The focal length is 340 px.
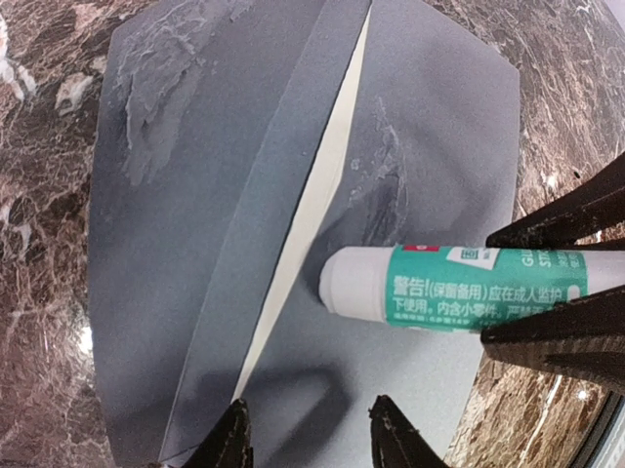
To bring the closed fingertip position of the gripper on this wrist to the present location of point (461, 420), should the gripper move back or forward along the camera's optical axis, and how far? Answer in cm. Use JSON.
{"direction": "forward", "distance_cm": 2.6}

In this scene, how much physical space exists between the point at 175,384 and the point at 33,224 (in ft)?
0.224

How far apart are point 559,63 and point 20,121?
306mm

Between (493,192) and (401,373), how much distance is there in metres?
0.087

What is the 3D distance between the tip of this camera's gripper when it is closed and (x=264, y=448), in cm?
2.4

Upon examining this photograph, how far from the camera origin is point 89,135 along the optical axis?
90 millimetres

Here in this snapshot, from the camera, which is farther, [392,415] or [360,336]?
[360,336]

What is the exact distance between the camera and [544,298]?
62mm

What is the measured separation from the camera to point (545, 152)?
0.148m

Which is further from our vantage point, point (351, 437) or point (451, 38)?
point (451, 38)

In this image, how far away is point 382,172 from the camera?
4.58 inches

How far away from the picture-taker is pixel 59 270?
84 mm

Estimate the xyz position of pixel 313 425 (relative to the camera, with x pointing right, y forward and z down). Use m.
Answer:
(0.003, 0.101, 0.064)

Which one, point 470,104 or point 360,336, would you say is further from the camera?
point 470,104

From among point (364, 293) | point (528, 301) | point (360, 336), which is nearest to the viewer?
point (528, 301)

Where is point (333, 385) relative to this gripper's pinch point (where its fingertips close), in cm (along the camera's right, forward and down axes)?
(0.7, 1.2, -0.4)

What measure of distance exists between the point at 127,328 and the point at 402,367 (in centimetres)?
9.4

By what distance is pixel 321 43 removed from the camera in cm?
11.5

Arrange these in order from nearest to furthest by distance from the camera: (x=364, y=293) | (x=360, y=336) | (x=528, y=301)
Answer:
(x=528, y=301) → (x=364, y=293) → (x=360, y=336)

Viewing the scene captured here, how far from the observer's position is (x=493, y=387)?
12.4cm

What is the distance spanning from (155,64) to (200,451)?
11.7cm

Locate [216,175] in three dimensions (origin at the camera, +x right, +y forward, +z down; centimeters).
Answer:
(-2.7, 10.0, -1.9)

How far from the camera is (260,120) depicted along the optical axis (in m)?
0.106

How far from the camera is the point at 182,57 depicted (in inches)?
3.95

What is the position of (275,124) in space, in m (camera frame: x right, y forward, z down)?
(-0.009, 0.107, -0.037)

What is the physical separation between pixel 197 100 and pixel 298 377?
0.315 ft

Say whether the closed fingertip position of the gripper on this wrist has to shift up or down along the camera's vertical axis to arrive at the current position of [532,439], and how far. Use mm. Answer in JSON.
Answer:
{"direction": "down", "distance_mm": 59}
